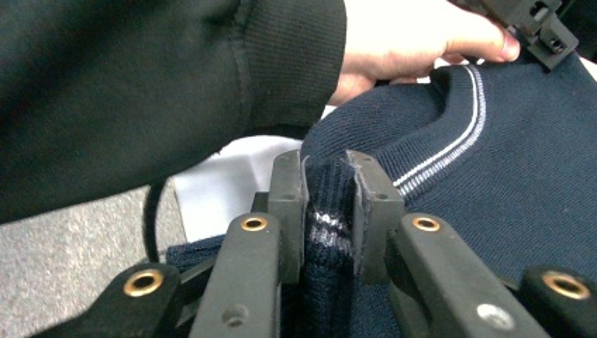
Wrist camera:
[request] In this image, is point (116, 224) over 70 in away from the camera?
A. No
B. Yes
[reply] A
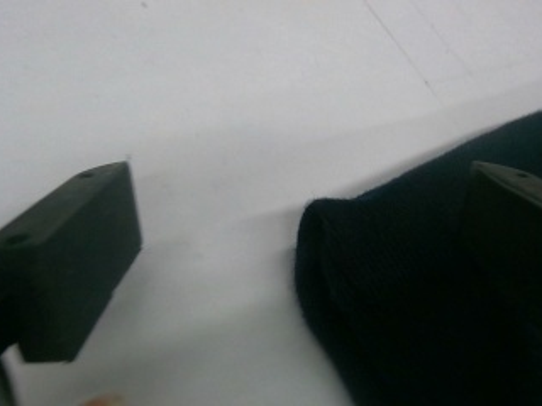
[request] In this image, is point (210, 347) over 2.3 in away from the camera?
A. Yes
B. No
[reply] A
